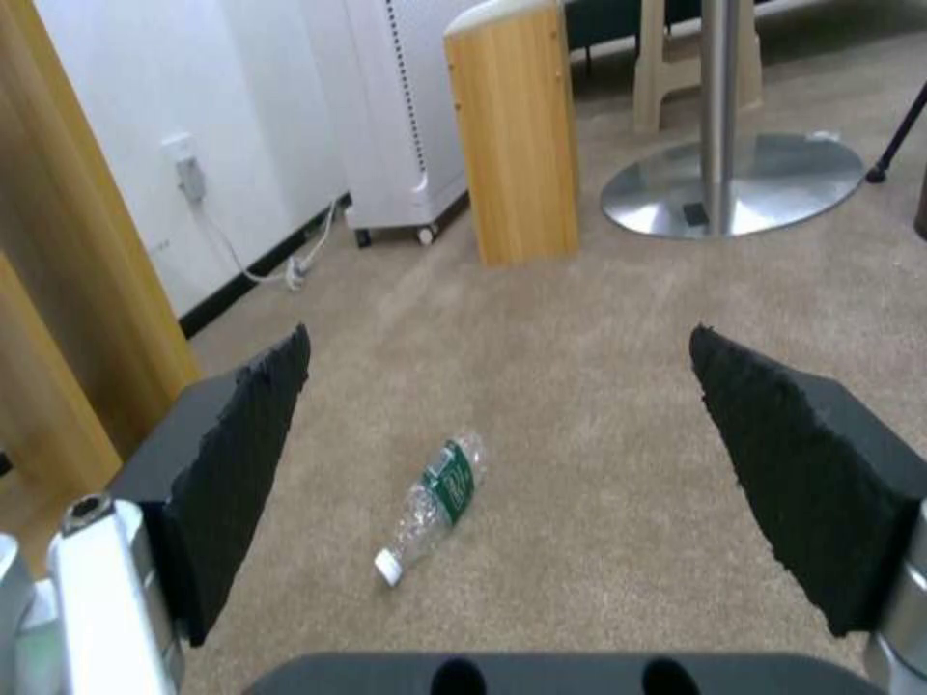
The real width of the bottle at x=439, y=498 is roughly 7 centimetres.
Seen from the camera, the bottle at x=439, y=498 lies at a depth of 57 centimetres.
